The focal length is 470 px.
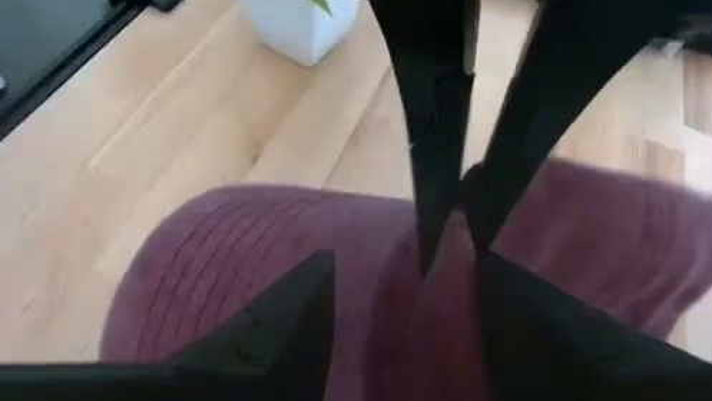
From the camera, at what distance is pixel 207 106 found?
316 mm

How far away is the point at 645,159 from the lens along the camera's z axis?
33.0 cm

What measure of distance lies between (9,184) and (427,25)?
284 millimetres

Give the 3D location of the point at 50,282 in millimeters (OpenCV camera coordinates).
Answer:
(-161, 43, 247)

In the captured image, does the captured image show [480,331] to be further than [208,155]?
No

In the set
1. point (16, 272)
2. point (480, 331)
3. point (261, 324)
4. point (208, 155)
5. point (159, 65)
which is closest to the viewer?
point (261, 324)

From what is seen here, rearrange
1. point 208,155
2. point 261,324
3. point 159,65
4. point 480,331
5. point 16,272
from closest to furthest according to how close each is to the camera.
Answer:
point 261,324 → point 480,331 → point 16,272 → point 208,155 → point 159,65

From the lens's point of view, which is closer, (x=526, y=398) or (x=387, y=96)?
(x=526, y=398)

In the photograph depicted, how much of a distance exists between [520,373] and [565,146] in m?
0.286

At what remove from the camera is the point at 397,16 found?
0.094m

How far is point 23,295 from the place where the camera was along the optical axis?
24.2 centimetres

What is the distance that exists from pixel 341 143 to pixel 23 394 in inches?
11.09

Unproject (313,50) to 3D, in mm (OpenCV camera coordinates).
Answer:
(-30, -106, 327)

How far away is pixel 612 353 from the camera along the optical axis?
0.061m

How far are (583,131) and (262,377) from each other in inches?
13.61

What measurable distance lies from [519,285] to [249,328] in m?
0.048

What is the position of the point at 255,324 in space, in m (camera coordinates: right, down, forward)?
(-0.014, 0.018, 0.067)

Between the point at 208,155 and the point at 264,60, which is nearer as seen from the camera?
the point at 208,155

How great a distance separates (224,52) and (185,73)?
0.034m

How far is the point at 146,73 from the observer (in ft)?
1.068

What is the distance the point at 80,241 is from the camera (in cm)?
26.0

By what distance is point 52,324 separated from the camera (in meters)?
0.237

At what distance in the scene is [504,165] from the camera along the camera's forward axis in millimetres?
103
